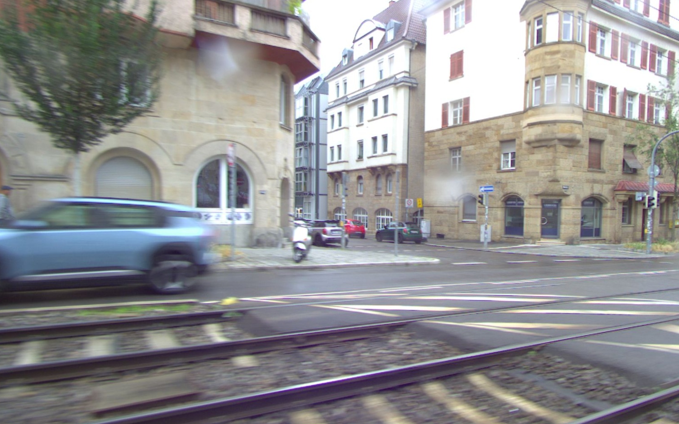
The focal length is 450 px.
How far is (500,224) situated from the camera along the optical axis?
2782 centimetres

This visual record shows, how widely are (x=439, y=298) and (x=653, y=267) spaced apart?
32.6ft

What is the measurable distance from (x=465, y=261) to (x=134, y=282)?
10.0 metres

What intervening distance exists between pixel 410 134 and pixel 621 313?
31860 mm

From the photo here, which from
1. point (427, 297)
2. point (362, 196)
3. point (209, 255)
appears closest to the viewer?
point (427, 297)

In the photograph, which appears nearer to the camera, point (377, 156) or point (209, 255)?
point (209, 255)

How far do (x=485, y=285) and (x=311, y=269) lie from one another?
4250 millimetres

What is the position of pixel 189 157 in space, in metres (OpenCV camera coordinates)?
(-4.95, -1.75, 15.13)

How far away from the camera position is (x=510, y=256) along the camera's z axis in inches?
653

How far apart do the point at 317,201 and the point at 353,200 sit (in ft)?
30.2

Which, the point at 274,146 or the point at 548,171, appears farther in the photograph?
the point at 548,171

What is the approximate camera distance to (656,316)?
6.45 meters

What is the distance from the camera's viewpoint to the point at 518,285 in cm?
894

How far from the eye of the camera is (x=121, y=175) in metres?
14.6

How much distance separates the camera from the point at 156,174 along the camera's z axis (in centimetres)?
1493

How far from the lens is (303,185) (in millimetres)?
54753

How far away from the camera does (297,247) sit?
1236cm

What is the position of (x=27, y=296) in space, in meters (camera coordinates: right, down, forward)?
(-4.56, 1.20, 6.77)

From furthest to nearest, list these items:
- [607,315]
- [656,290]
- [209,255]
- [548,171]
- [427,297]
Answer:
[548,171], [656,290], [209,255], [427,297], [607,315]

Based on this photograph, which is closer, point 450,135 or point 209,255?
point 209,255

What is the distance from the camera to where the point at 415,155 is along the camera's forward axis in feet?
124

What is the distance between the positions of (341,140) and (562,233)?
2473cm

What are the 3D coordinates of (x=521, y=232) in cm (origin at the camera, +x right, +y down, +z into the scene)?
(1087, 117, 2597)
